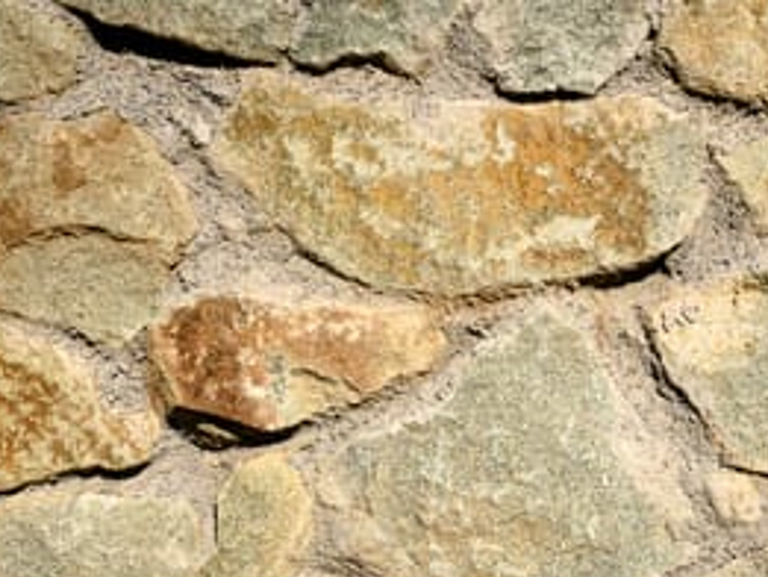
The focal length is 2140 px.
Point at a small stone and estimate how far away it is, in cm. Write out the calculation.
Position in the image: (466, 186)
Endpoints: (219, 163), (701, 198)
Span in pixels = sqrt((701 - 219)^2 + (198 - 163)^2) = 483 px
True span: about 34.3 cm
Depth = focal length * true span / span in pixels = 2140 * 34.3 / 483 = 152.0 cm
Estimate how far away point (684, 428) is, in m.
1.539
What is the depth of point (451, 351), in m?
1.542
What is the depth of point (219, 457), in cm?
156.1
